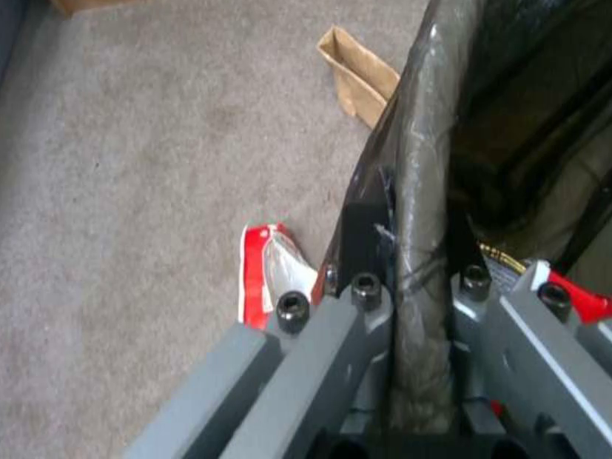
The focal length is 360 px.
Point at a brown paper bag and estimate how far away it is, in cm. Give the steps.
Pixel: (360, 77)
Endpoints: (337, 95), (371, 52)
Size in pixels = √((371 - 337)² + (95 - 52)²) = 55 px
Physical size ≈ 7.9 cm
Distance from the camera = focal length · physical size / size in pixels = 360 · 7.9 / 55 = 51.7 cm
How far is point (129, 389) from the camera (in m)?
0.470
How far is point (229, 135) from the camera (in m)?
0.597
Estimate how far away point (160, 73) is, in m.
0.672
